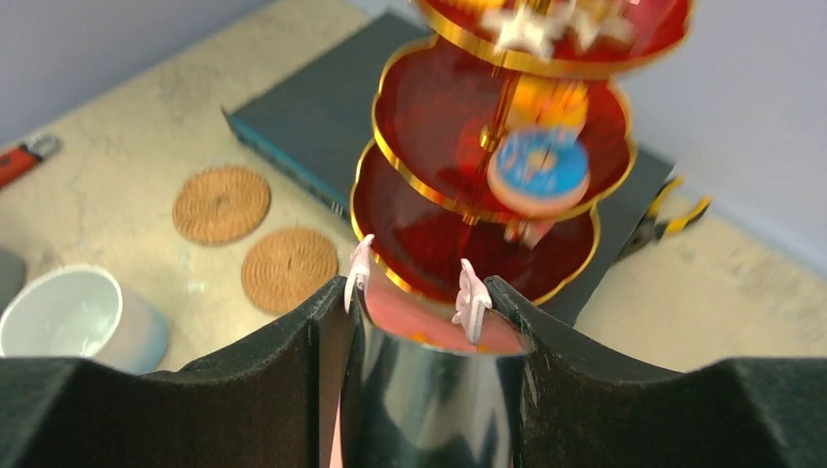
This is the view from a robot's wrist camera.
To move the view from the white mug near x=73, y=316 over to the round cookie near x=291, y=262, should the frame pan left or right? Format: JSON
Answer:
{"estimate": "right"}
If the gripper was sweeping leftward in the camera view to line up with the round cookie near x=291, y=262 and stopped now, which describes its error, stopped short or overshot? Format: JSON
Answer:
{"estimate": "stopped short"}
Should a centred tool travel towards or away from the right side of the frame to grab the white mug near x=73, y=316? Format: JSON
Answer:
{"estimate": "away from"}
